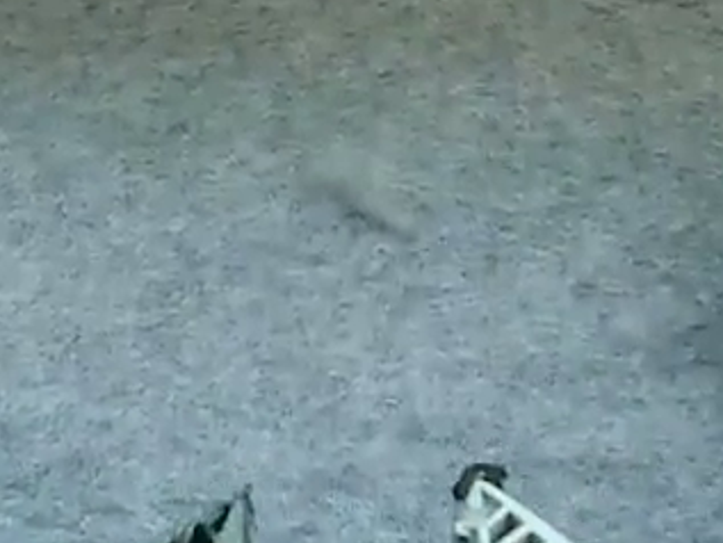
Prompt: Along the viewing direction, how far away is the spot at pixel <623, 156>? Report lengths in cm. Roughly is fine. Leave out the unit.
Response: 32

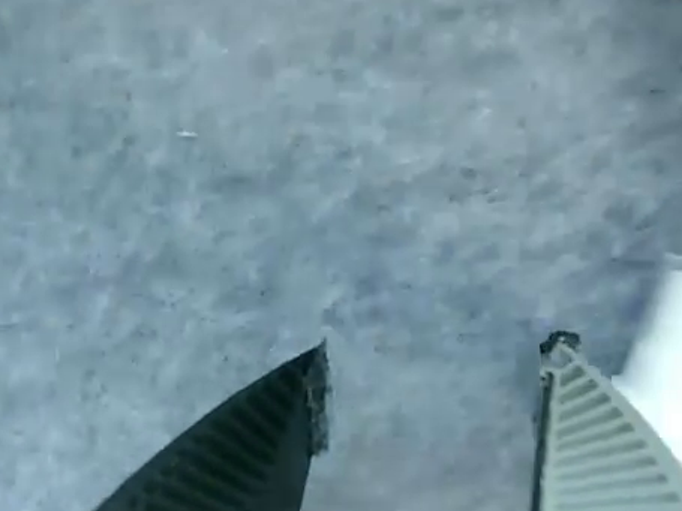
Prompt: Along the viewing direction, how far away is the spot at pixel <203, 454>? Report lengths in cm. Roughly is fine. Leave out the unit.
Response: 10

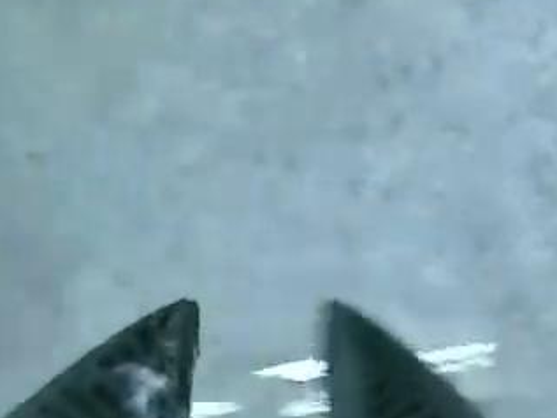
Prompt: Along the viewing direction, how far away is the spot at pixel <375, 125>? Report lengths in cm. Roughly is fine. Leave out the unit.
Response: 20

